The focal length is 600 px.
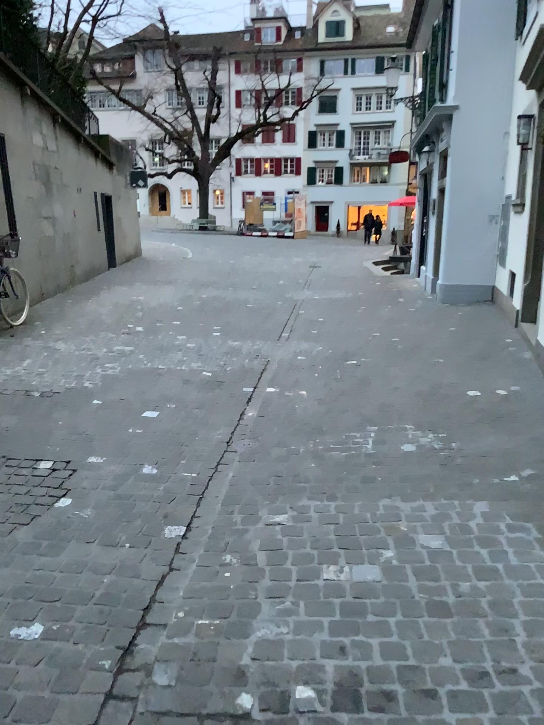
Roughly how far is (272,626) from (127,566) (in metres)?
0.68

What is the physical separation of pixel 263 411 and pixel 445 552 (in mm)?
1968

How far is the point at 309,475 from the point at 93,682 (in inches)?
62.0

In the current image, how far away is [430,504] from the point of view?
2.76m

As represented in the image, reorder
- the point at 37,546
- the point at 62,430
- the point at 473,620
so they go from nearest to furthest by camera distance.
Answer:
the point at 473,620 < the point at 37,546 < the point at 62,430

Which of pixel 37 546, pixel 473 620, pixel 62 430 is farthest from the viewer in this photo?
pixel 62 430

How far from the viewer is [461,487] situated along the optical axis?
2914 millimetres

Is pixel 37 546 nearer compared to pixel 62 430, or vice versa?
pixel 37 546

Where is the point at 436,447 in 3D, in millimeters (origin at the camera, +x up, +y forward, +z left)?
(-527, 3396, -938)

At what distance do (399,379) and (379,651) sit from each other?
3010mm

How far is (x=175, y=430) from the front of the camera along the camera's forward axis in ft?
12.4

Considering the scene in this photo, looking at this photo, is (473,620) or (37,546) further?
(37,546)

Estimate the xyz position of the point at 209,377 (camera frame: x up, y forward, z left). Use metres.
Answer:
(-0.18, 4.98, 0.51)

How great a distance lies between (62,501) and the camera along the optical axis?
287 cm

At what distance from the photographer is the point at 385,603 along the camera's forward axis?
2082 mm

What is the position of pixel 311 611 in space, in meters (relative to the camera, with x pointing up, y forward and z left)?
(-0.89, 2.06, -0.14)

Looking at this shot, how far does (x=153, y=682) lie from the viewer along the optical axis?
70.4 inches

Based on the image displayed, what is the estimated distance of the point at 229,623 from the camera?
2029mm

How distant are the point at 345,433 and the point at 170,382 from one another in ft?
5.65

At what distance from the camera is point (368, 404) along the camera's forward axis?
4172 millimetres

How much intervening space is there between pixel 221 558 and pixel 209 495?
1.92ft

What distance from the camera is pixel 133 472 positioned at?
320 cm
